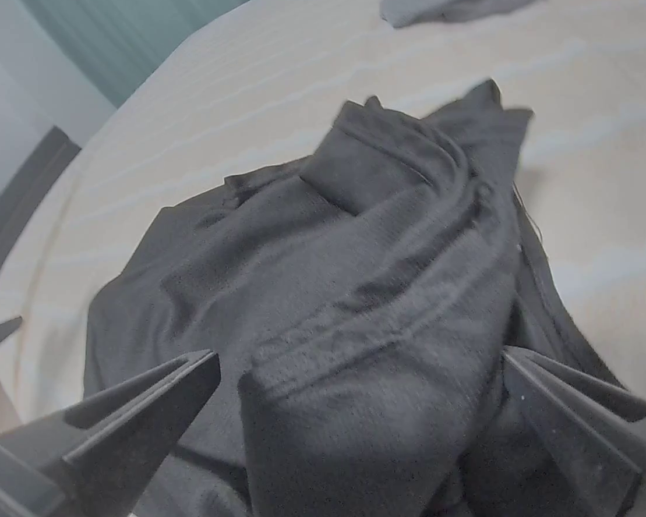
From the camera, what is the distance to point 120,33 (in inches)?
55.36

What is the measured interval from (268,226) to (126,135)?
1.950ft

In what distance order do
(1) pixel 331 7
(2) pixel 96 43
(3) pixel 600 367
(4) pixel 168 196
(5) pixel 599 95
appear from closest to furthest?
(3) pixel 600 367
(5) pixel 599 95
(4) pixel 168 196
(1) pixel 331 7
(2) pixel 96 43

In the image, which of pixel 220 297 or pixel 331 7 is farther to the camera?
pixel 331 7

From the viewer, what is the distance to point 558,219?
0.376 feet

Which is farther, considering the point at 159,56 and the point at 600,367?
the point at 159,56

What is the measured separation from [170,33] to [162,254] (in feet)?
6.362

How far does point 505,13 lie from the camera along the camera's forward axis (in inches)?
7.56

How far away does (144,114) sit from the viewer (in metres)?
0.563

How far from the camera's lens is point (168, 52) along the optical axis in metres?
1.526

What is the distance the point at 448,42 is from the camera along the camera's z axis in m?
0.208

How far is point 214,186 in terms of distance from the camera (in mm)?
259

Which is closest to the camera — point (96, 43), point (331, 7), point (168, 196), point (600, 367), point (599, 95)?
point (600, 367)

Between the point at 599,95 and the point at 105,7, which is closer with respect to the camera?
the point at 599,95

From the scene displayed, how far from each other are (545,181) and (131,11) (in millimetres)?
2209

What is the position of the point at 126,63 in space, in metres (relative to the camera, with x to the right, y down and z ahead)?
(-1.405, -1.276, 1.622)

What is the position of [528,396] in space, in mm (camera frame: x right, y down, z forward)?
(56, 41, 72)

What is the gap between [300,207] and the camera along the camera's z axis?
0.161 meters

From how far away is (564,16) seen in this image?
0.159m

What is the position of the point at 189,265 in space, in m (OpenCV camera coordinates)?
(-0.075, 0.006, 0.166)

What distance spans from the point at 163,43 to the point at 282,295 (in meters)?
2.110

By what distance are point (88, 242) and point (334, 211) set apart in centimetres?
37.8

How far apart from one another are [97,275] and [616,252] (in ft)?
1.376
